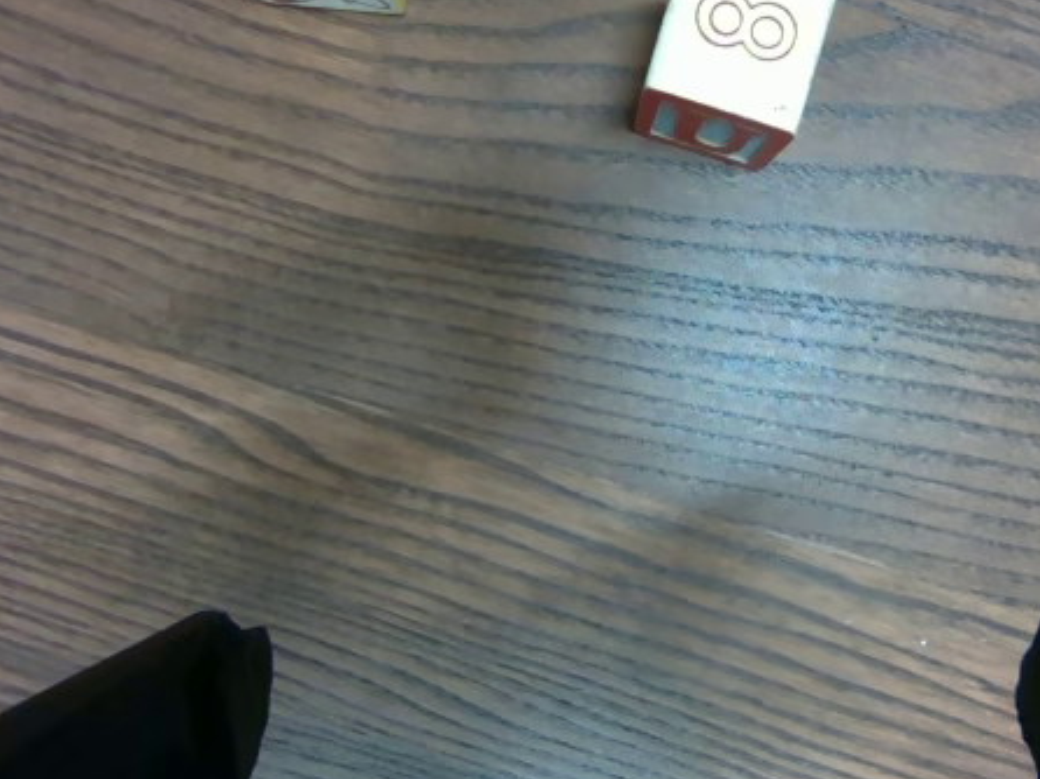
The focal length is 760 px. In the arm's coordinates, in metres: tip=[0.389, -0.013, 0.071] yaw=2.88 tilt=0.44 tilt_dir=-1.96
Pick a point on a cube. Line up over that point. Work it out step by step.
Cube: pixel (745, 24)
Spot straight below the gripper: (590, 535)
Error right in the picture ≈ 0.027 m
Error up in the picture ≈ 0.100 m
Picture right, in the arm's axes = (cos(yaw), sin(yaw)) = (cos(2.88), sin(2.88)) = (-0.966, 0.259)
Picture up, in the arm's axes = (-sin(yaw), cos(yaw)) = (-0.259, -0.966)
Move = error right × picture right + error up × picture up = 0.027 × (-0.966, 0.259) + 0.100 × (-0.259, -0.966) = (-0.052, -0.090) m
New position = tip + move = (0.389, -0.013) + (-0.052, -0.090) = (0.337, -0.103) m
Distance to move = √((-0.052)² + (-0.090)²) = 0.104 m
Lined up before moving (within 0.02 m)? 0.104 ≥ 0.02, so no
